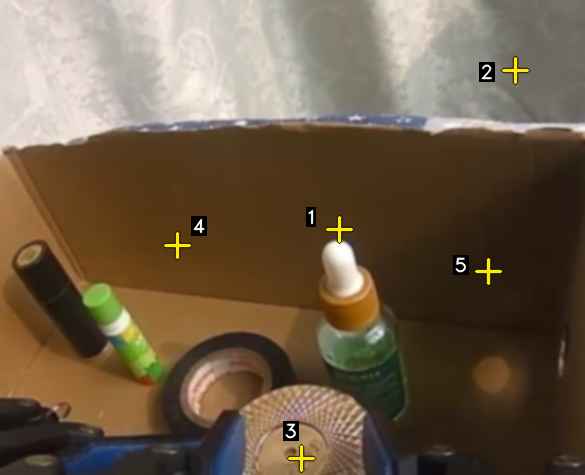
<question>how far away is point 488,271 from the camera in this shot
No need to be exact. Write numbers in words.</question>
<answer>Twenty-four centimetres</answer>
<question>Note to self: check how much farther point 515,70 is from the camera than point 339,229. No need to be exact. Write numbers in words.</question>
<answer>Sixty-six centimetres</answer>
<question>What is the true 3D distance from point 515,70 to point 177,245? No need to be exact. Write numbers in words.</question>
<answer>Eighty-one centimetres</answer>
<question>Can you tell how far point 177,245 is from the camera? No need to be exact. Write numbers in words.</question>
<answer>Thirty centimetres</answer>
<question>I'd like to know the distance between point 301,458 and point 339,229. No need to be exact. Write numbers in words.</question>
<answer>Thirteen centimetres</answer>
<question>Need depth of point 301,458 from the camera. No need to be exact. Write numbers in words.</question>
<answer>Fourteen centimetres</answer>
